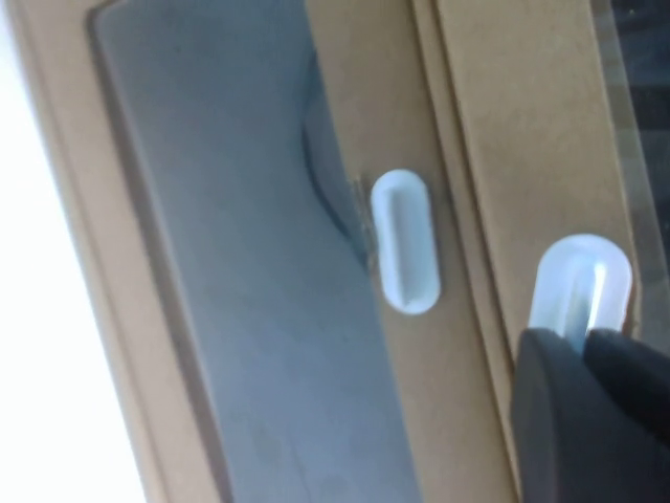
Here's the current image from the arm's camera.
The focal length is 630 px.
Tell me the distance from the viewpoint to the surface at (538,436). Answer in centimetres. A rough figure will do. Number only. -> 10
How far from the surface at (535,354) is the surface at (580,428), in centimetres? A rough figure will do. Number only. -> 3
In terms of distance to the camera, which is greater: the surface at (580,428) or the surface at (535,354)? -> surface at (535,354)
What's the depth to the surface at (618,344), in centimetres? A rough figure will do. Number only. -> 11
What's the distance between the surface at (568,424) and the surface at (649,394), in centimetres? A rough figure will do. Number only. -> 2
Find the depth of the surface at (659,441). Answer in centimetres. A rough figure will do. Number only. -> 8
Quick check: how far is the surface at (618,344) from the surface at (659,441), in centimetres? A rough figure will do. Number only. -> 3
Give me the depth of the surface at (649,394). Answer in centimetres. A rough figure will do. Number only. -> 9
